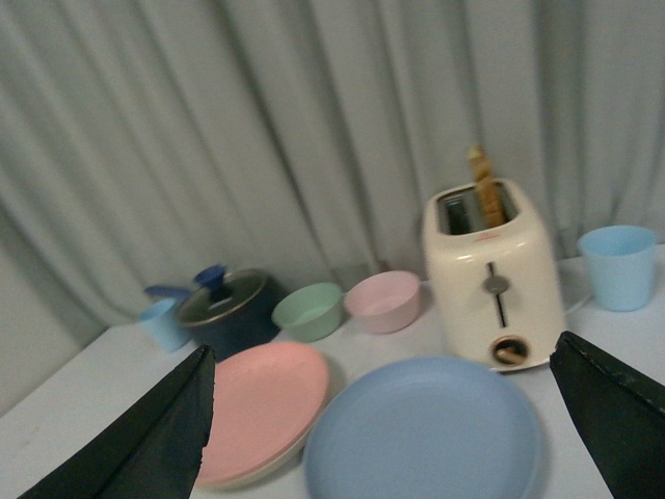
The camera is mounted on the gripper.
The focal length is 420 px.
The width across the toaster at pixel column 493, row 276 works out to 12.5 centimeters.
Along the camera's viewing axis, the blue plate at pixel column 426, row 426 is 43.1 centimeters out.
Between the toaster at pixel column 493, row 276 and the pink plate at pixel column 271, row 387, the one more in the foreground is the toaster.
